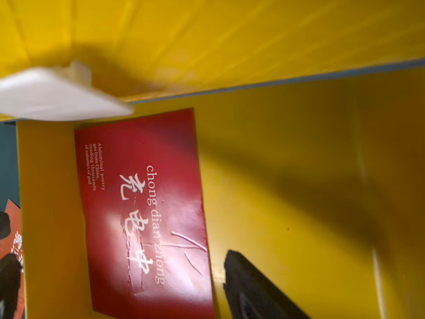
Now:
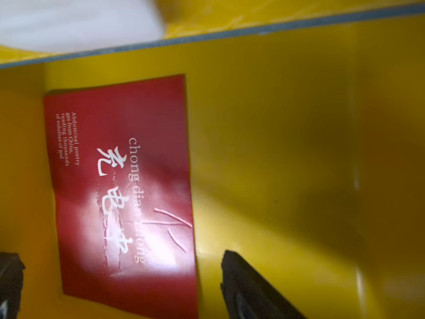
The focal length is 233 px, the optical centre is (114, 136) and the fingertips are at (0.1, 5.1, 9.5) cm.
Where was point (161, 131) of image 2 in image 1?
[171, 159]
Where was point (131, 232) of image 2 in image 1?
[151, 254]
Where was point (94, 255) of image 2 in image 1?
[119, 274]
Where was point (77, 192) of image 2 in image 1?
[103, 214]
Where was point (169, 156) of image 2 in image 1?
[183, 183]
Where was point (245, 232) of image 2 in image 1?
[259, 255]
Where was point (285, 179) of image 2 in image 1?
[294, 206]
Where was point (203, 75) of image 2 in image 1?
[210, 108]
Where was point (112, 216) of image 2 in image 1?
[134, 237]
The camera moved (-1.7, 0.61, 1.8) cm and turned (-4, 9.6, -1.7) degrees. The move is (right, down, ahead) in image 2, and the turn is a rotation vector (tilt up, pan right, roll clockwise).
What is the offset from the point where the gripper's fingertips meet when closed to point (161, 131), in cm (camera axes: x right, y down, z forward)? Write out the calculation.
Same point in image 1: (171, 159)
Lens distortion: small
With the camera's turn undone = (171, 159) rotated by (4, -9.6, 1.7) degrees = (130, 143)
Shift in x = 130 − 161 = -31 px
Pixels from centre = 130 − 114 = 16 px
Depth = (focal length × move right − pixels from centre × move ahead) ÷ shift = (233 × (-1.7) − 16 × 1.8) ÷ (-31) = (-396.1 − 28.8) ÷ (-31) = -424.9 ÷ (-31) = 13.7 cm
Right of the camera = (x − centre x) × depth ÷ focal length = (161 − 114) × 13.7 ÷ 233 = 2.8 cm
Down from the camera = (y − centre y) × depth ÷ focal length = (131 − 136) × 13.7 ÷ 233 = -0.3 cm
Offset = (right, down, depth) − fingertips = (2.8, -0.3, 13.7) − (0.1, 5.1, 9.5) = (2.7, -5.4, 4.2) cm
If I closed now, would that point be between the fingertips? no
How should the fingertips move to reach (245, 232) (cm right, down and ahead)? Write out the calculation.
Same point in image 1: (259, 255)
Lens distortion: small
With the camera's turn undone = (259, 255) rotated by (4, -9.6, 1.7) degrees = (203, 230)
Shift in x = 203 − 245 = -42 px
Pixels from centre = 203 − 114 = 89 px
Depth = (focal length × move right − pixels from centre × move ahead) ÷ shift = (233 × (-1.7) − 89 × 1.8) ÷ (-42) = (-396.1 − 160.2) ÷ (-42) = -556.3 ÷ (-42) = 13.2 cm
Right of the camera ≈ 7.4 cm
Down from the camera ≈ 5.1 cm
Offset = (right, down, depth) − fingertips = (7.4, 5.1, 13.2) − (0.1, 5.1, 9.5) = (7.3, 0.0, 3.7) cm
If I closed now, would that point be between the fingertips? no
